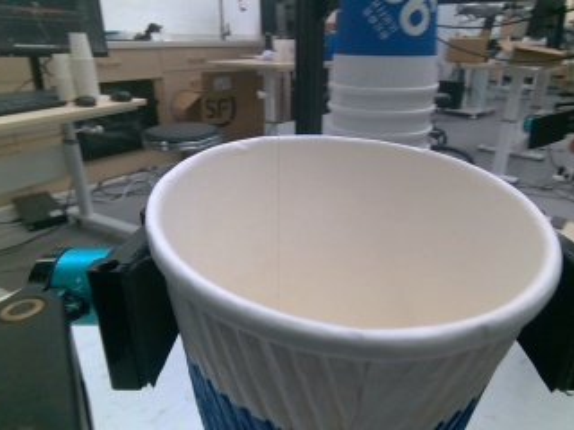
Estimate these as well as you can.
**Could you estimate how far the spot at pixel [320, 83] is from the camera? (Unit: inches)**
55.9 in.

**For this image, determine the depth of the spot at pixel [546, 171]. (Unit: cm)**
271.4 cm.

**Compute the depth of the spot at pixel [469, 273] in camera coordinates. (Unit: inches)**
3.2 in.

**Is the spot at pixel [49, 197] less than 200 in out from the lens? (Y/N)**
Y.

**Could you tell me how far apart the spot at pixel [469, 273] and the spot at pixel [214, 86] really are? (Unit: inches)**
104.2 in.

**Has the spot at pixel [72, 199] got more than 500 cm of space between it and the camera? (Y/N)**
N.

